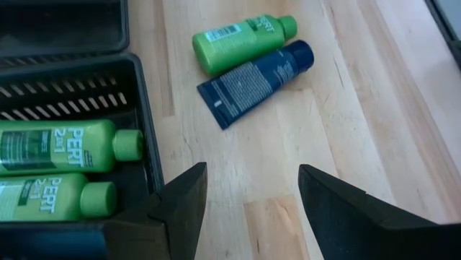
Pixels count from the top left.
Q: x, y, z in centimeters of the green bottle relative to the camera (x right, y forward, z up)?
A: (0.8, 20.2, 8.0)
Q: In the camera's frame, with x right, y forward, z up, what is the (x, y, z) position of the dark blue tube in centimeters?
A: (2.1, 20.6, 4.6)
